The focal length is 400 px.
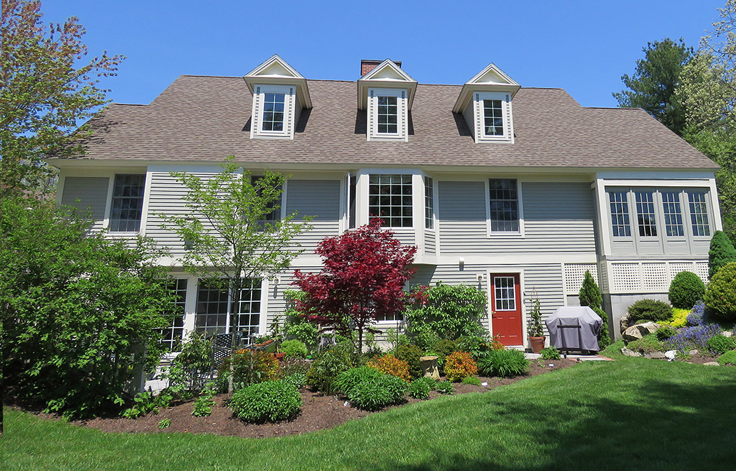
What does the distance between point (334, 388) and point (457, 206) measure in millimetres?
7478

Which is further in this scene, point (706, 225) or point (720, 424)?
point (706, 225)

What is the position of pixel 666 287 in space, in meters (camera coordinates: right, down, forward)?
(8.92, 1.56, 12.02)

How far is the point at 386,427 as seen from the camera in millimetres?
5445

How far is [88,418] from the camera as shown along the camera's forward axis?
6.25 meters

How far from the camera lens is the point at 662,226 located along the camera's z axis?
12641mm

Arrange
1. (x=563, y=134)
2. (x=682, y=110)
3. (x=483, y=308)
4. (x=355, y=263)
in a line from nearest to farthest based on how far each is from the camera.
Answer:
1. (x=355, y=263)
2. (x=483, y=308)
3. (x=563, y=134)
4. (x=682, y=110)

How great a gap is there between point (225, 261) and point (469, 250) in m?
7.28

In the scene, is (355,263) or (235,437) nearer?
(235,437)

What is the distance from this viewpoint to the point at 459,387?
7.89m

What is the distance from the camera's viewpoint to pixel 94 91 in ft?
44.0

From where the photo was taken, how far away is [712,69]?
2073 cm

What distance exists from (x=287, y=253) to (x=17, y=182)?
9.50m

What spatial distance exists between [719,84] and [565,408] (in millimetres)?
24211

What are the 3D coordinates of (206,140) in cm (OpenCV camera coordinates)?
(-511, -301, 1274)

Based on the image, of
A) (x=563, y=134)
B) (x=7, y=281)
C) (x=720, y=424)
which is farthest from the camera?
(x=563, y=134)

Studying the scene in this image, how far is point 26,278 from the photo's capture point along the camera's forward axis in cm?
639

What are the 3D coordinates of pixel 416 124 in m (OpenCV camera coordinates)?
(1.73, -3.95, 14.34)

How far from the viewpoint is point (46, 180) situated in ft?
57.0

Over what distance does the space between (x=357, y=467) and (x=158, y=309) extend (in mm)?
4637

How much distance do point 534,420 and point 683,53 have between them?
1232 inches

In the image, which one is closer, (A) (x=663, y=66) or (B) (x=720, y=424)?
(B) (x=720, y=424)

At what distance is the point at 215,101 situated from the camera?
14.9 meters
